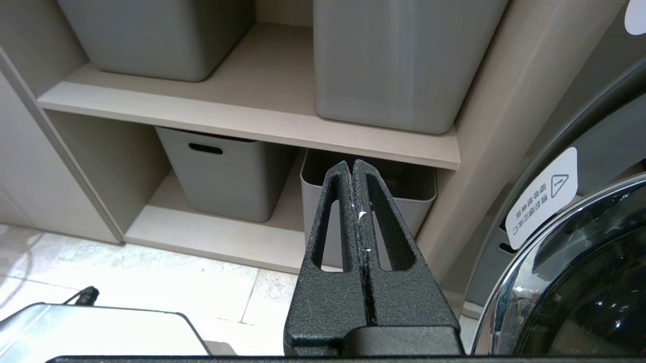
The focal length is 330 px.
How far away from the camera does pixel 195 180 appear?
2.626ft

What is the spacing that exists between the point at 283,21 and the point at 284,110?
0.370 meters

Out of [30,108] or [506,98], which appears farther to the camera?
[30,108]

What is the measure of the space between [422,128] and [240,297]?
1.881 ft

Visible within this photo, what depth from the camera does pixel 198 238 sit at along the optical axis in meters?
0.852

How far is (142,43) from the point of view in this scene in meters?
0.563

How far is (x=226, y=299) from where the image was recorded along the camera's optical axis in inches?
30.64

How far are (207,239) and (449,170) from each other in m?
0.624

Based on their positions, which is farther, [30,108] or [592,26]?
[30,108]

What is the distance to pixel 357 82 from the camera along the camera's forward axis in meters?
0.493

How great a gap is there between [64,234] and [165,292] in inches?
13.59

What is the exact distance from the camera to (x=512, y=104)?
37.3cm

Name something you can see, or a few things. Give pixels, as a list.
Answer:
- washing machine door (580, 283)

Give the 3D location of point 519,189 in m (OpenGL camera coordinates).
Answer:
(0.185, -0.006, -0.308)

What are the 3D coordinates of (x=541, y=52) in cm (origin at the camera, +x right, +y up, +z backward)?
(22.1, 13.3, -32.7)

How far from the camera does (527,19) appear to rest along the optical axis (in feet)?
1.149

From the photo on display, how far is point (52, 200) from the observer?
2.417 ft

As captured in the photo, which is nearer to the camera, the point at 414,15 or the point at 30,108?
the point at 414,15
